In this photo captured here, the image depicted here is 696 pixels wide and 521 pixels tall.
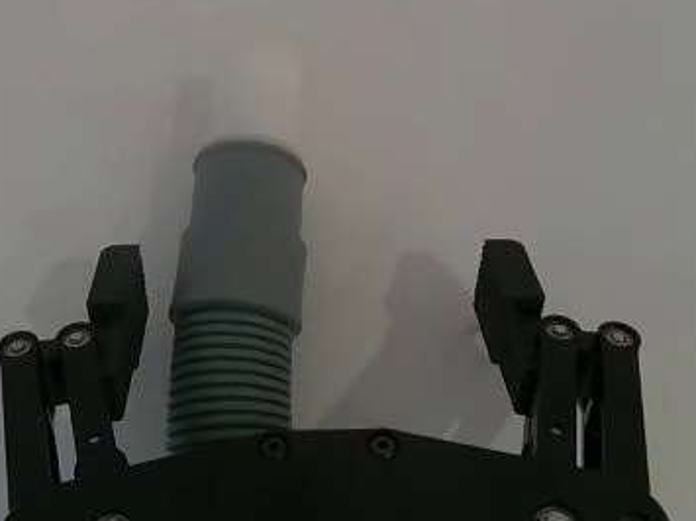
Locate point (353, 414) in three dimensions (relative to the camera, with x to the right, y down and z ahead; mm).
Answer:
(1, 33, 171)

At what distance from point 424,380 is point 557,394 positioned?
40mm

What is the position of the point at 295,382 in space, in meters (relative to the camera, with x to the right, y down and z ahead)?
(-0.012, 0.027, 0.174)

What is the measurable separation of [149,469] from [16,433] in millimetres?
31

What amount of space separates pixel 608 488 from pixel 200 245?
3.29 inches

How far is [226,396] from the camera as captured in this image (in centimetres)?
14.6

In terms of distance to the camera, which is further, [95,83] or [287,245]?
[95,83]

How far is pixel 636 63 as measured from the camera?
211 millimetres

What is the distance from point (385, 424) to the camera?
17.0 centimetres

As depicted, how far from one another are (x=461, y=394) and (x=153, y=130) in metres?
0.11

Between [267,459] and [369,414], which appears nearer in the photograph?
[267,459]

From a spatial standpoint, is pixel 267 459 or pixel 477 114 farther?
pixel 477 114

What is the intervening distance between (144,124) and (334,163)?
0.182 feet

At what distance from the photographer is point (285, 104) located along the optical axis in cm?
20.4

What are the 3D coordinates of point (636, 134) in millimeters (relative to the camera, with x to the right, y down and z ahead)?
(74, -33, 202)

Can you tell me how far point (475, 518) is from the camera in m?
0.11

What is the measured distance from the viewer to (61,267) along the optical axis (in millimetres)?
191

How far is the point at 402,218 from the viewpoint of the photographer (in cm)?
19.0

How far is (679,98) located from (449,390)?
102 millimetres

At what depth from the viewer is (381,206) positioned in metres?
0.19

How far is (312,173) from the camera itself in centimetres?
19.4
